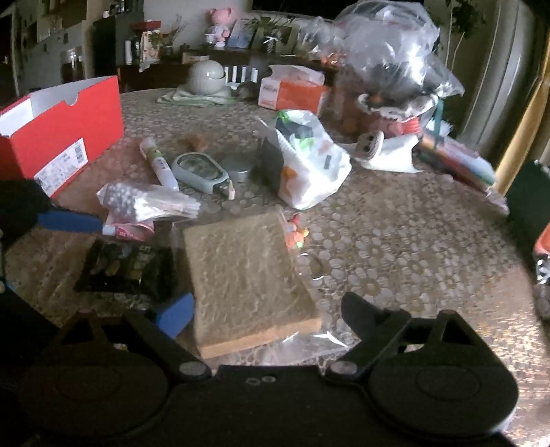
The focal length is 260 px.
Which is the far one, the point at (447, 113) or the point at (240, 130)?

The point at (447, 113) is farther.

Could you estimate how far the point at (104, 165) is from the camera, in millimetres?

I'd say 293 millimeters.

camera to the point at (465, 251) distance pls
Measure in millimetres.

The camera is 266 millimeters from the point at (465, 251).

